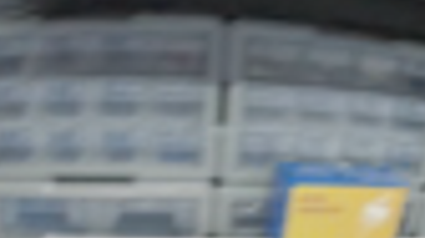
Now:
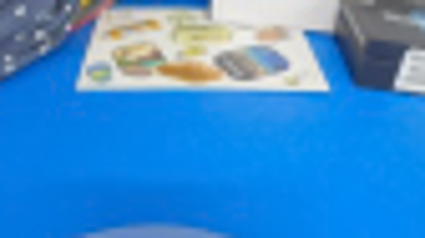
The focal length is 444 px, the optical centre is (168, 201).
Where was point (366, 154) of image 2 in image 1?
out of view
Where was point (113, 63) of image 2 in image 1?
out of view
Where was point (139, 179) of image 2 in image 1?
out of view
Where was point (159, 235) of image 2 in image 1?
out of view
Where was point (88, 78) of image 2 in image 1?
out of view
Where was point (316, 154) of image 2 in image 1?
out of view
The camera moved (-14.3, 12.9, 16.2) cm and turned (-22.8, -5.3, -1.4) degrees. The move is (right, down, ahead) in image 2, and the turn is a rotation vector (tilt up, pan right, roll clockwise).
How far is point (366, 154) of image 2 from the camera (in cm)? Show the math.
Match in image 1: out of view, so can't triangulate
Depth by eye ≈ 29.9 cm
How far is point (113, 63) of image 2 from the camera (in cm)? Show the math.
Match in image 1: out of view, so can't triangulate
Depth by eye ≈ 37.3 cm
